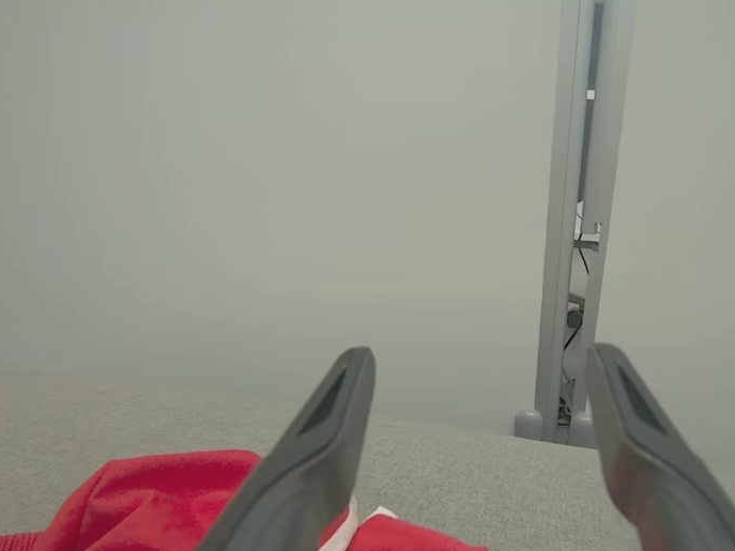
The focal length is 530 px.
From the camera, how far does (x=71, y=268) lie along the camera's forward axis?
893mm

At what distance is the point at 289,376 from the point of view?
802 mm

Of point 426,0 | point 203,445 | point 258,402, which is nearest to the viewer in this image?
point 203,445

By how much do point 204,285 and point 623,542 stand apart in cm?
67.0

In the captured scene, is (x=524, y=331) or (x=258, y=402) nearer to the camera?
(x=258, y=402)

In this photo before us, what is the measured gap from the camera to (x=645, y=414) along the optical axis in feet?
0.247

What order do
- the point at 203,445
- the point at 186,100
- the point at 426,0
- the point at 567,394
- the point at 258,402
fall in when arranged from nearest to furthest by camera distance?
1. the point at 203,445
2. the point at 258,402
3. the point at 426,0
4. the point at 567,394
5. the point at 186,100

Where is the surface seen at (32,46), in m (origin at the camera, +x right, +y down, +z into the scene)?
(-0.437, -0.302, 0.809)

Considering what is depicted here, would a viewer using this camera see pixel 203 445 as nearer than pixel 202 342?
Yes

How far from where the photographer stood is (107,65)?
30.54 inches

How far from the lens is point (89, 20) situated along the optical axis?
2.515 ft

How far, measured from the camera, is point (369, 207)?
690mm

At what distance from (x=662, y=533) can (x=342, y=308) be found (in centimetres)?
68.4

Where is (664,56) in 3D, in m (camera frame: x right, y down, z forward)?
(0.311, -0.234, 0.523)

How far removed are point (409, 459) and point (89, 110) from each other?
68.1 centimetres

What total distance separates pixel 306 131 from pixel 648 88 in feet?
1.332

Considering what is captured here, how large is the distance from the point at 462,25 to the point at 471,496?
501 millimetres

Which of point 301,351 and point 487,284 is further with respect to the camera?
point 301,351

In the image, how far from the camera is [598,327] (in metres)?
0.618

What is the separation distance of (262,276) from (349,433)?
702mm

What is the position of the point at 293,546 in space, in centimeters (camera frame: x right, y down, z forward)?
(-1.0, 3.6, 7.0)

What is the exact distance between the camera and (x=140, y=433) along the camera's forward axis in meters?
0.435

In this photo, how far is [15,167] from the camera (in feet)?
2.883
